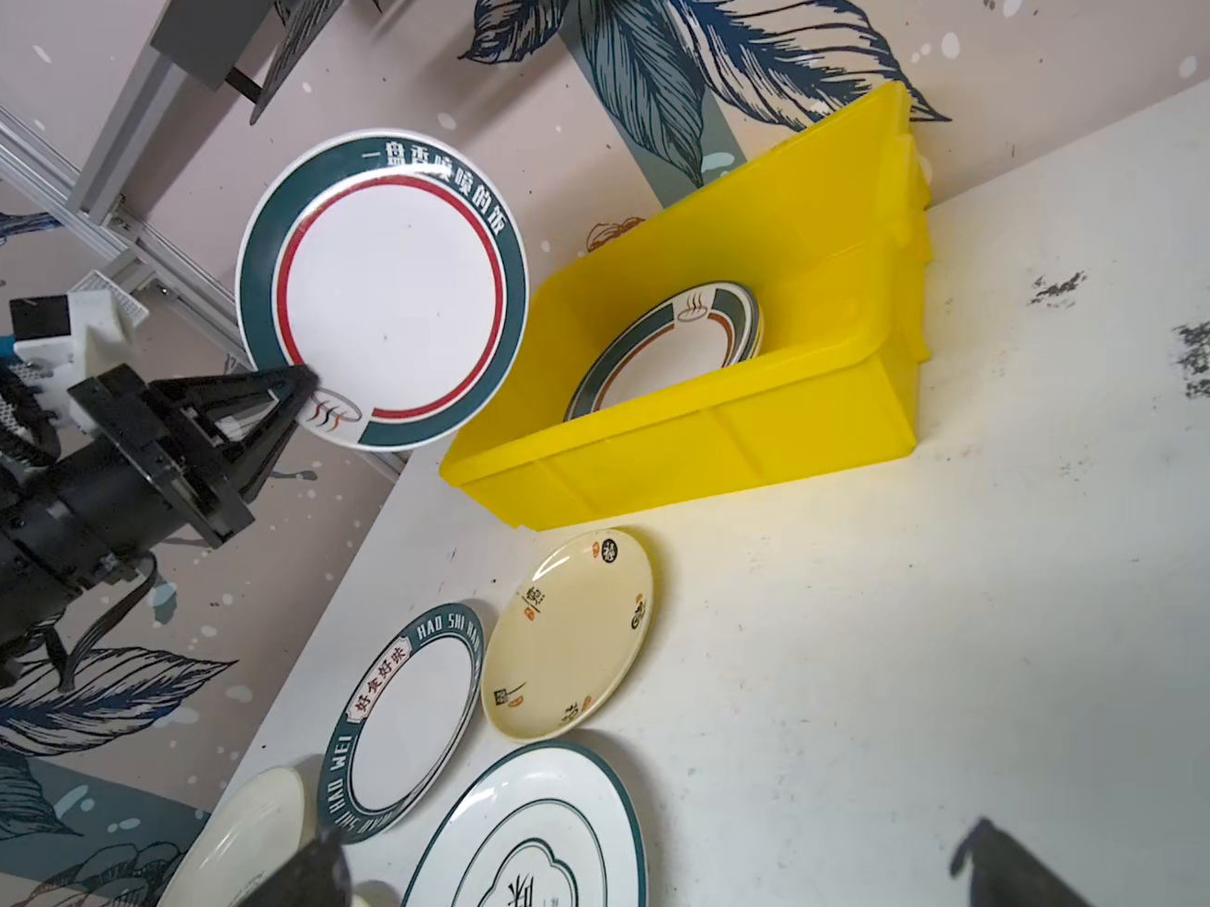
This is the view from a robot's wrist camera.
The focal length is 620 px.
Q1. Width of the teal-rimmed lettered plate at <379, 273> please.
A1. Approximately 160 millimeters

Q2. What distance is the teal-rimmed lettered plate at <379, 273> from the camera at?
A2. Approximately 389 millimeters

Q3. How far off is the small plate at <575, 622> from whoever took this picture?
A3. Approximately 447 millimeters

